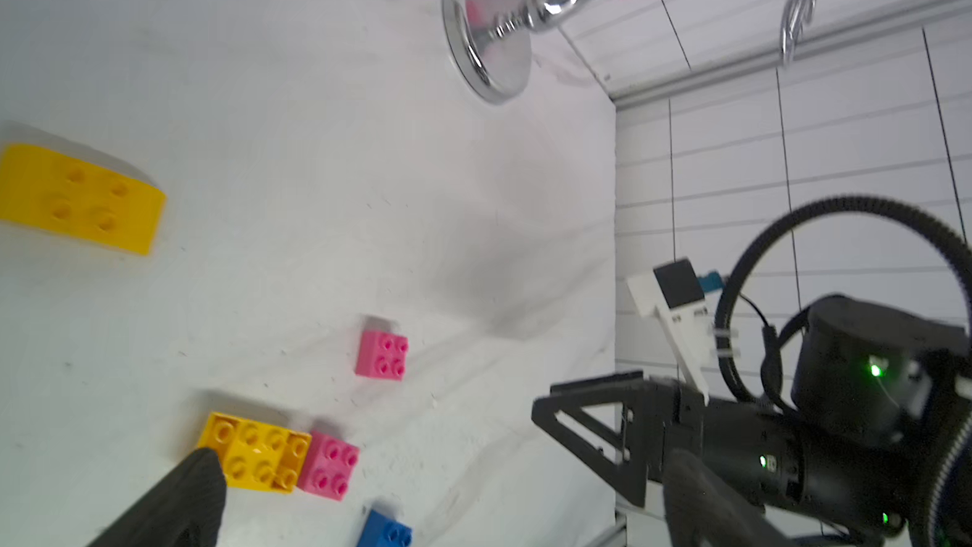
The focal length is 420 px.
**Question:** gripper has to go right for the blue cube at [386, 538]? Answer yes or no.
**Answer:** no

**Question:** How far above or below the gripper's pointing line is the blue cube at [386, 538] in the wrist camera image?
**Answer:** That's 23 cm down, gripper frame.

